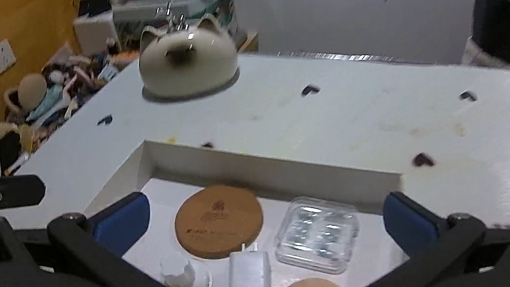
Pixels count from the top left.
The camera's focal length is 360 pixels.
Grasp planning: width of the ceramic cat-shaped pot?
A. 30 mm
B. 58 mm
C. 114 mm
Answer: C. 114 mm
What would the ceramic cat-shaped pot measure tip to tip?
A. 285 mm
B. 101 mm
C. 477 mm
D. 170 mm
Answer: D. 170 mm
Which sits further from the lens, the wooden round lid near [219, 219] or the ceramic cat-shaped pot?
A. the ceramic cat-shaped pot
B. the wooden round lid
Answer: A. the ceramic cat-shaped pot
